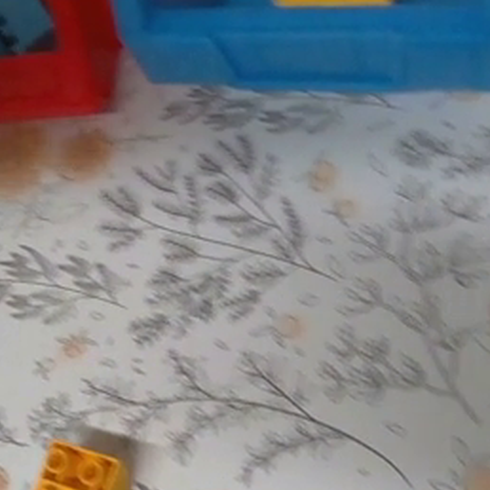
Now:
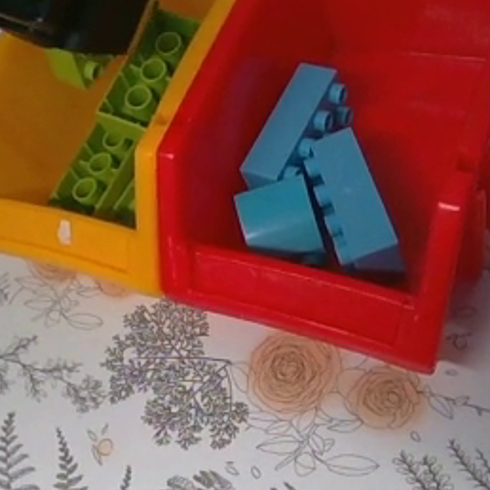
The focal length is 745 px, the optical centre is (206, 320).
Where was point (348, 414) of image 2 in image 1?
[59, 178]
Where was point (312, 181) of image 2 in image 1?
out of view
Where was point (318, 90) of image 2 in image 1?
out of view
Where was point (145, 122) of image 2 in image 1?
out of view
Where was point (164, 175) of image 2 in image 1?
out of view
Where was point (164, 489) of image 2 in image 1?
out of view
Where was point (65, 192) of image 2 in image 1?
out of view
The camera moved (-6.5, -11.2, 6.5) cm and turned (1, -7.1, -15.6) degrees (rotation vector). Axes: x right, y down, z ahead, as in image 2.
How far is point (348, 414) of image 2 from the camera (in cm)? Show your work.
Same point in image 1: (59, 178)
Lens distortion: small
Corrected for the turn = (59, 178) rotated by (-1, 7.1, 15.6) degrees = (193, 172)
Shift in y = 172 - 414 = -242 px
Pixels from centre = 172 - 320 = -148 px
Depth = (focal length · move down - pixels from centre · move ahead) / shift = (745 · (-11.2) - (-148) · 6.5) / (-242) = (-8344 - (-962)) / (-242) = -7382 / (-242) = 30.5 cm
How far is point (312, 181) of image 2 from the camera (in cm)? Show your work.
Same point in image 1: out of view, so can't triangulate
Depth by eye ≈ 32.7 cm
